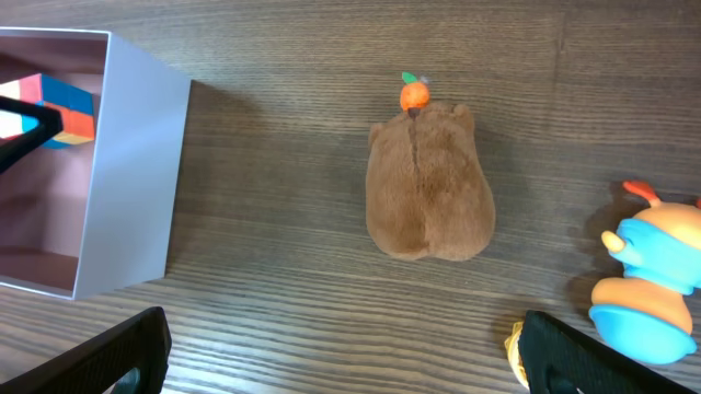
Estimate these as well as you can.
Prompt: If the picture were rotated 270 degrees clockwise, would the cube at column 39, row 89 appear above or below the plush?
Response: below

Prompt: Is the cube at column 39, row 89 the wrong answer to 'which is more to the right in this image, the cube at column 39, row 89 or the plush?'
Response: yes

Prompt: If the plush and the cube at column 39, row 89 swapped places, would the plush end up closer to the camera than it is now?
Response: no

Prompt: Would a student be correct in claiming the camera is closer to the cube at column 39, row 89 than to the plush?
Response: no

